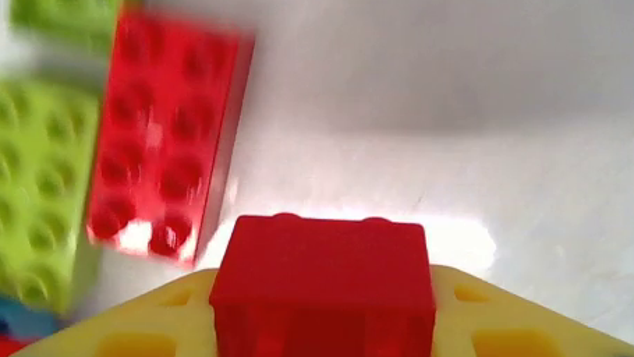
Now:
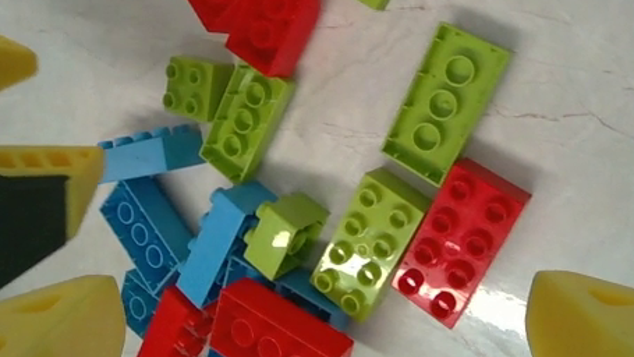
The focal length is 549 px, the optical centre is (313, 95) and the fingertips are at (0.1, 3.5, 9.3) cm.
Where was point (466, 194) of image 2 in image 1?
[151, 53]
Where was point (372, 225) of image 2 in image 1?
[27, 154]
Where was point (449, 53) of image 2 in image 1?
out of view
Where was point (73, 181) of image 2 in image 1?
out of view
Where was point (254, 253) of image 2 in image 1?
out of view
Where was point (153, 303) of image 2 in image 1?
out of view
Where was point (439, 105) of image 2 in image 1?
out of view
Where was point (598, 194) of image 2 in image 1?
out of view
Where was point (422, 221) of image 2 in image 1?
[100, 119]
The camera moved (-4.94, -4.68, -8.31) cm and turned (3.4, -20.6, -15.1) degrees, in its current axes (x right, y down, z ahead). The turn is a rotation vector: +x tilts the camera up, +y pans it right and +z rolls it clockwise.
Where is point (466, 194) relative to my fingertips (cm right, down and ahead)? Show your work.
Match in image 1: (151, 53)
Lens distortion: small
Without the rotation = (151, 53) rotated by (-3.4, 20.6, 15.1) degrees = (363, 73)
Shift in y = 73 − 194 = -121 px
Pixels from centre = 73 − 95 = -22 px
Depth = (focal length × move down − pixels from centre × move ahead) ÷ shift = (549 × (-4.68) − (-22) × (-8.31)) ÷ (-121) = (-2569.32 − 182.82) ÷ (-121) = -2752.14 ÷ (-121) = 22.7 cm
Right of the camera = (x − centre x) × depth ÷ focal length = (466 − 313) × 22.7 ÷ 549 = 6.3 cm
Down from the camera = (y − centre y) × depth ÷ focal length = (194 − 95) × 22.7 ÷ 549 = 4.1 cm
From the fingertips = (right, down, depth) − fingertips = (6.3, 4.1, 22.7) − (0.1, 3.5, 9.3) = (6.2, 0.6, 13.4) cm
Between the fingers? no
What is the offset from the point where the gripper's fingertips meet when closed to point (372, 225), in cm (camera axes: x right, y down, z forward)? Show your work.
Match in image 1: (27, 154)
Lens distortion: small
Without the rotation = (27, 154) rotated by (-3.4, 20.6, 15.1) degrees = (235, 134)
Shift in x = 235 − 372 = -137 px
Pixels from centre = 235 − 313 = -78 px
Depth = (focal length × move right − pixels from centre × move ahead) ÷ shift = (549 × (-4.94) − (-78) × (-8.31)) ÷ (-137) = (-2712.06 − 648.18) ÷ (-137) = -3360.24 ÷ (-137) = 24.5 cm
Right of the camera = (x − centre x) × depth ÷ focal length = (372 − 313) × 24.5 ÷ 549 = 2.6 cm
Down from the camera = (y − centre y) × depth ÷ focal length = (225 − 95) × 24.5 ÷ 549 = 5.8 cm
From the fingertips = (right, down, depth) − fingertips = (2.6, 5.8, 24.5) − (0.1, 3.5, 9.3) = (2.5, 2.3, 15.2) cm
Between the fingers? no
